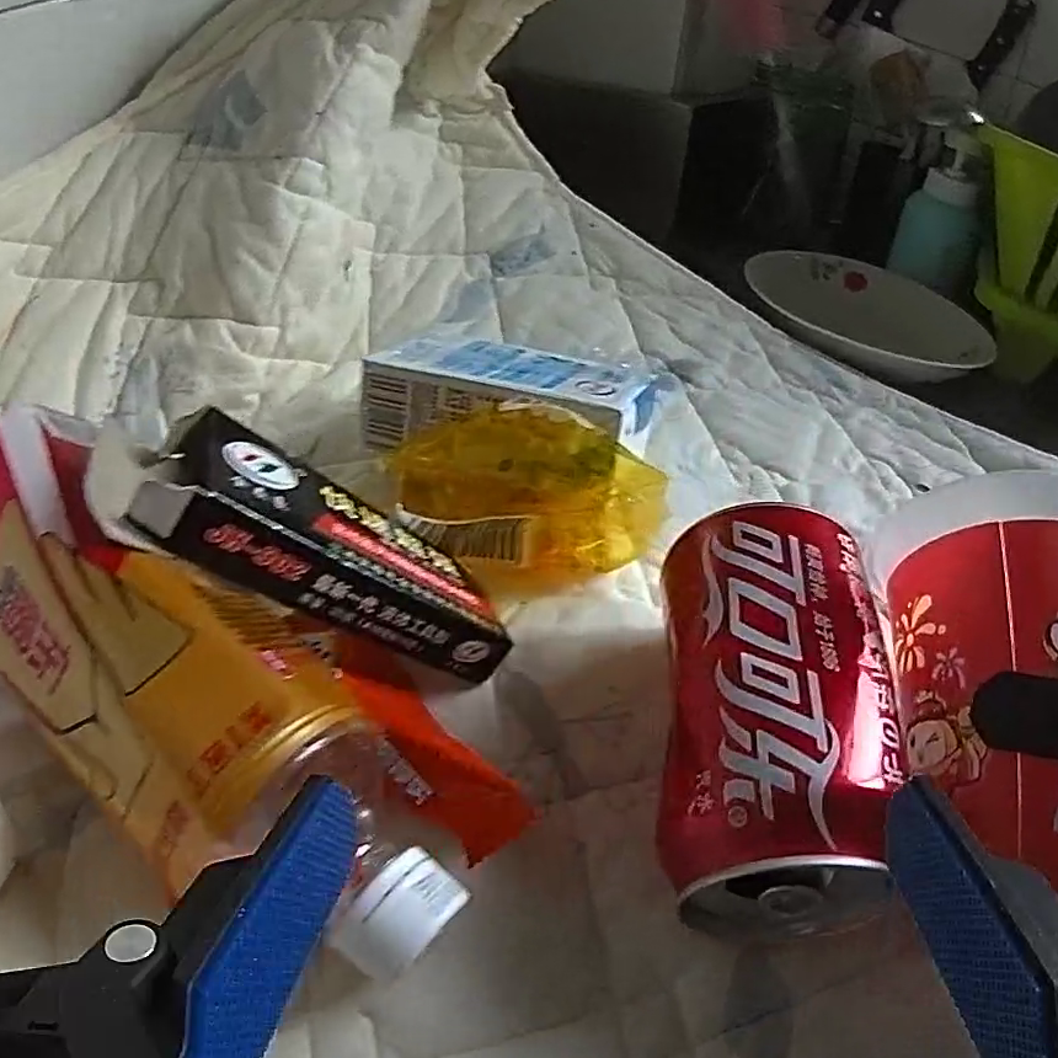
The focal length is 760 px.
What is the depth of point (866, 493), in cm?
34.3
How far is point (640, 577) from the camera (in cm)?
28.5
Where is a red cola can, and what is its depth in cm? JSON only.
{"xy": [785, 760], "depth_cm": 16.4}
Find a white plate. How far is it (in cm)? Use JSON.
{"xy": [866, 316], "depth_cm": 53.0}
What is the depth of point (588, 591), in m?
0.275
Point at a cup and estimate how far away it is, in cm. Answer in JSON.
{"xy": [1037, 571], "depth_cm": 17.4}
